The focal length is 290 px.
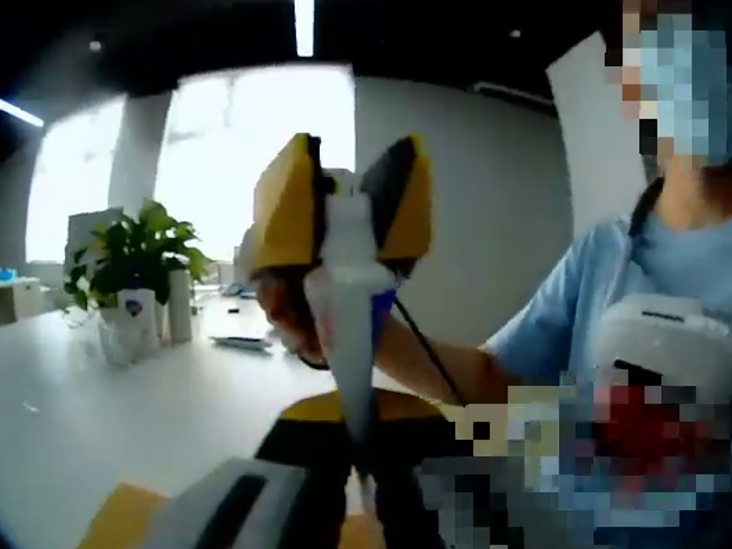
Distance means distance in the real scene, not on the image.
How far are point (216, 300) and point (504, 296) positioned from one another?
2.415m

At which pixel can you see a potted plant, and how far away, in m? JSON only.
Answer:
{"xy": [132, 266], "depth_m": 0.538}

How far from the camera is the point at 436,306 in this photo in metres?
2.465

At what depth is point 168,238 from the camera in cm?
62.0

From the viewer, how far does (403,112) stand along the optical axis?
90.40 inches

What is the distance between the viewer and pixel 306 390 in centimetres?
41.9

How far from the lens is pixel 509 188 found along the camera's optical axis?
2470mm

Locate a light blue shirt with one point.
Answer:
[630, 293]

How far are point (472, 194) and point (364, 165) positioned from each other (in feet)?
3.292

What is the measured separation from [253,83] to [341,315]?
2.858 meters

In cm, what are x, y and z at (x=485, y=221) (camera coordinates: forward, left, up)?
(246.0, -108.8, 47.2)

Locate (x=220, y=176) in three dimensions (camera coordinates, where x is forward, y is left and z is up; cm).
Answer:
(212.4, 122.6, 81.9)

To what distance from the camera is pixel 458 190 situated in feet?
7.897

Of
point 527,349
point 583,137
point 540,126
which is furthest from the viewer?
point 540,126

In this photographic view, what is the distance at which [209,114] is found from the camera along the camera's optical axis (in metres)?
2.044

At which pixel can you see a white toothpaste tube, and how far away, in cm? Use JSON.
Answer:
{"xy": [352, 335], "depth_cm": 7.4}

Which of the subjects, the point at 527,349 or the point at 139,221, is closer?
the point at 527,349

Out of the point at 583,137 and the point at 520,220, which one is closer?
the point at 583,137

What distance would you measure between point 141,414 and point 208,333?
0.431 meters

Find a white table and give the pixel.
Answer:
(33, 404)

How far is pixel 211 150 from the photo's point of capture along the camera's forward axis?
208.5cm
